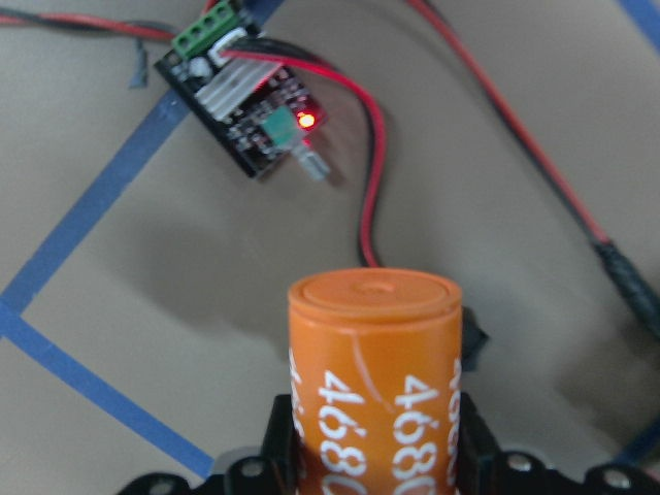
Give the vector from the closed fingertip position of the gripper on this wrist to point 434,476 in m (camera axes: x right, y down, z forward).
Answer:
(0.014, 0.001, -0.038)

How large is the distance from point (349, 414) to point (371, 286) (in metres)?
0.035

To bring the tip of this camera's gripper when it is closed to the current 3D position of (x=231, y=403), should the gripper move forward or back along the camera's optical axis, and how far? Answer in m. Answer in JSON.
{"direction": "forward", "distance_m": 0.034}

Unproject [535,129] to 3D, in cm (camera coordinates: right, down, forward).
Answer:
(7.6, -4.5, 18.0)

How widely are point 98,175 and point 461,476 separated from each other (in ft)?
0.509

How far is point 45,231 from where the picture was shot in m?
0.175

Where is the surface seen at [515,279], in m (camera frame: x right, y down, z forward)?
(0.073, 0.012, 0.191)

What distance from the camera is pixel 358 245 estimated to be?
184 millimetres

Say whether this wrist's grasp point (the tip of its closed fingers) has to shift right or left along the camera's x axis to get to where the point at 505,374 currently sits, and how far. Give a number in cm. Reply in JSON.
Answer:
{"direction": "right", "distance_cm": 6.0}

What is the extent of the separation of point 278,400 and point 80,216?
0.099 m

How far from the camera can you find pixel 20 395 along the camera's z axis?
187 millimetres

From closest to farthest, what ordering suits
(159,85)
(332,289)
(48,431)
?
(332,289)
(159,85)
(48,431)

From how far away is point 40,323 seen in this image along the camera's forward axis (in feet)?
0.597

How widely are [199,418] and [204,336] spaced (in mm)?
36

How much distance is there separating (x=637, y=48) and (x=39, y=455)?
281mm

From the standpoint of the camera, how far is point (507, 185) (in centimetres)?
18.3

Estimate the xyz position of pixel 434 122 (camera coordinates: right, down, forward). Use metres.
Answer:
(0.038, -0.047, 0.176)

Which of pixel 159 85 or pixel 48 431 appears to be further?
pixel 48 431

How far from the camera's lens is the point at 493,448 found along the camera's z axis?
0.120 metres

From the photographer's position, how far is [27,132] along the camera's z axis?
0.167 metres

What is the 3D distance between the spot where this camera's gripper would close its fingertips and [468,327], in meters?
0.052

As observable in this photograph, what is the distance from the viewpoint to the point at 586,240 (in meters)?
0.190

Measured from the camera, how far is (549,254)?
190 mm

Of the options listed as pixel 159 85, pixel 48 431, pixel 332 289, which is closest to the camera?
pixel 332 289

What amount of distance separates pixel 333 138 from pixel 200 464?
14.4 cm

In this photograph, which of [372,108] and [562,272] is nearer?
[372,108]
